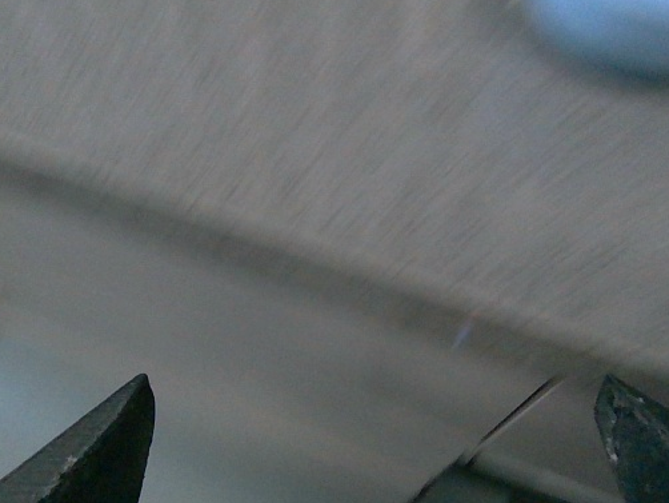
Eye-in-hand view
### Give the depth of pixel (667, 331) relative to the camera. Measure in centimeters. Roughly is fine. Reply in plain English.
The z-distance from the camera to pixel (667, 331) is 19 cm.

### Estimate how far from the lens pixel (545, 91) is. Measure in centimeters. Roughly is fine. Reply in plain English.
The camera sees pixel (545, 91) at a depth of 24 cm.

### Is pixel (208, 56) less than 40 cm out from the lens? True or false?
True.

